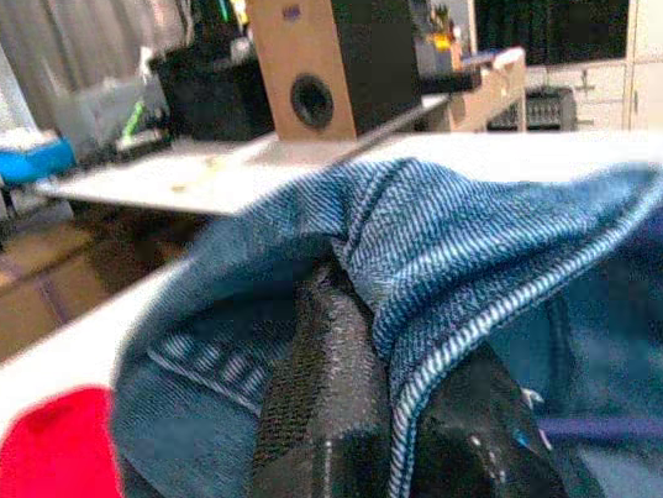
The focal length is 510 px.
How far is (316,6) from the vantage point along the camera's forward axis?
0.942m

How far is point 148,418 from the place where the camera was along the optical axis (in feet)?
0.376

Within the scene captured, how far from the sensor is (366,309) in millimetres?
75

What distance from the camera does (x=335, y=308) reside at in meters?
0.073

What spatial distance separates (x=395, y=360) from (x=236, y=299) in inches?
2.13

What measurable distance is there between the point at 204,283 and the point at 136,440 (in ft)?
0.137

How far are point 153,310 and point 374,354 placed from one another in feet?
0.216

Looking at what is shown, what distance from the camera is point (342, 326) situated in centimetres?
6.9

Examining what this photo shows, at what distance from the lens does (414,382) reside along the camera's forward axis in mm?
60

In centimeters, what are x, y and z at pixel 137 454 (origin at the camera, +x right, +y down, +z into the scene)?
(-4.4, 4.7, 11.5)

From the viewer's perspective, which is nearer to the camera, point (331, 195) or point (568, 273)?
point (568, 273)

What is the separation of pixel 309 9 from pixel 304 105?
20.1 cm

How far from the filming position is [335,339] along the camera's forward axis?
0.218 feet

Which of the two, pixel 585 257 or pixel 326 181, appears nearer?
pixel 585 257

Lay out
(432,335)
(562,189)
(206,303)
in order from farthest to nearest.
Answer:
1. (206,303)
2. (562,189)
3. (432,335)

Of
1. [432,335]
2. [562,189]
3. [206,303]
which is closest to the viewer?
[432,335]

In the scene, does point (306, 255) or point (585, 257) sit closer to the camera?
point (585, 257)

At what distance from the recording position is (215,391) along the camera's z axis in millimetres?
111

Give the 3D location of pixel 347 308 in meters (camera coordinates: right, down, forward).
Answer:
(0.002, 0.009, 0.074)

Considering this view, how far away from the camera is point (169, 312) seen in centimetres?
11.1

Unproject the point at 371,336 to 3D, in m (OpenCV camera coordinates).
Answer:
(0.005, 0.012, 0.069)

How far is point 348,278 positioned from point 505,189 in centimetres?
3.0

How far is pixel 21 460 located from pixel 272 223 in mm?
344
